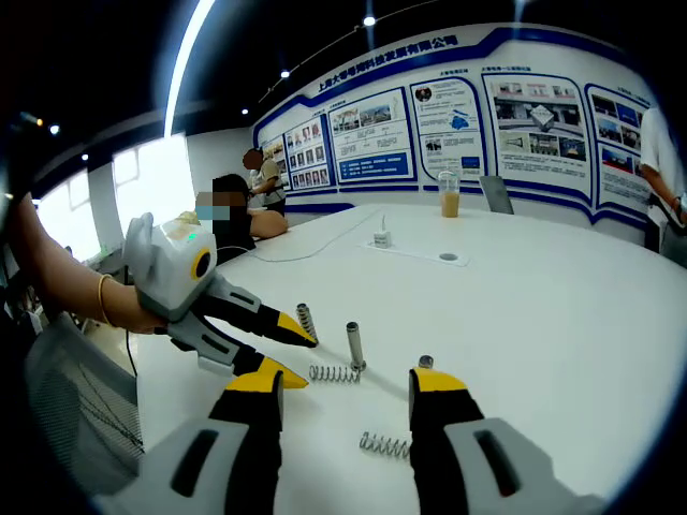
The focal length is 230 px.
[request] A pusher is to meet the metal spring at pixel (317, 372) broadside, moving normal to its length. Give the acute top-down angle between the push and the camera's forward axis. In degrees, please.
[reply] 8
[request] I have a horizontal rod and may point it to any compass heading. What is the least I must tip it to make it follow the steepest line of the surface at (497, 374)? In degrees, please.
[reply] 0
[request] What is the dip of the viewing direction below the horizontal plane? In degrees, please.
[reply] 21
